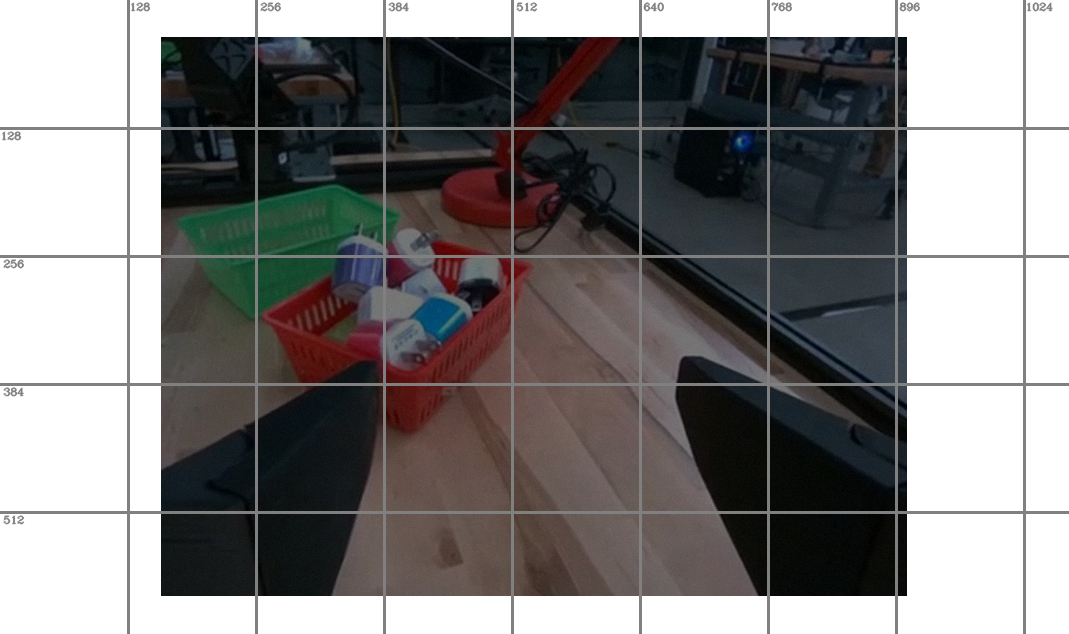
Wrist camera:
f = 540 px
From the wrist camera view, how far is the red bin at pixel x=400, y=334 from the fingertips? 18.5 centimeters
